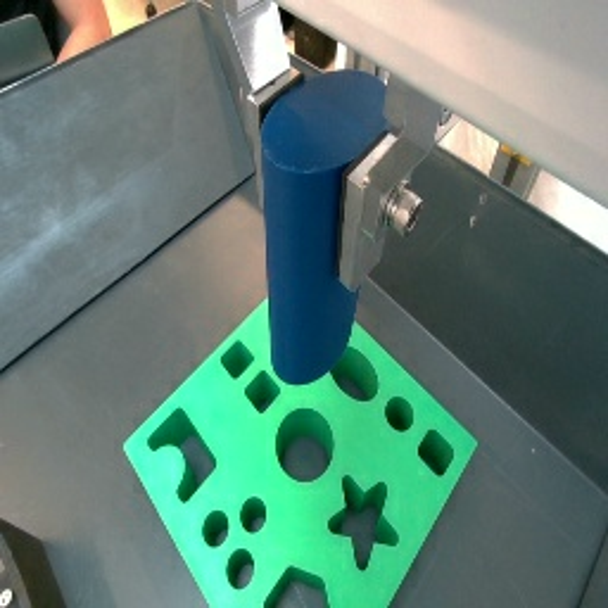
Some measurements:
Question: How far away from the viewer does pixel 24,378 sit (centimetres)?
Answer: roughly 42.8 centimetres

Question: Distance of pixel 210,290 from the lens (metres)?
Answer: roughly 0.482 metres

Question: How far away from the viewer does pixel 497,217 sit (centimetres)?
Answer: roughly 34.1 centimetres

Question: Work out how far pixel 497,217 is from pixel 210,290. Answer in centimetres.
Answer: roughly 33.4 centimetres

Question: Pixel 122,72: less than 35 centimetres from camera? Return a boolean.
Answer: false

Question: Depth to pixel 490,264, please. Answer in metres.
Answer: roughly 0.361 metres

